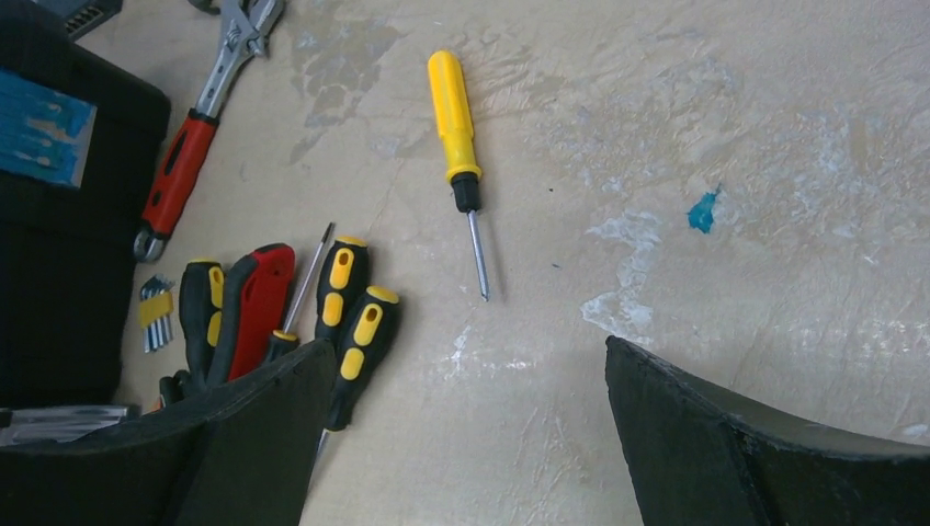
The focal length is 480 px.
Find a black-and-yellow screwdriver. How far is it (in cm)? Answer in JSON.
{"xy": [446, 82], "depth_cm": 25.8}
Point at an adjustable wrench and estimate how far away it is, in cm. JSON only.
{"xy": [247, 24], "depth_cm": 36.9}
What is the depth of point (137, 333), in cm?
39.0
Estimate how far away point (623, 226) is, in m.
0.215
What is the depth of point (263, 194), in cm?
34.4
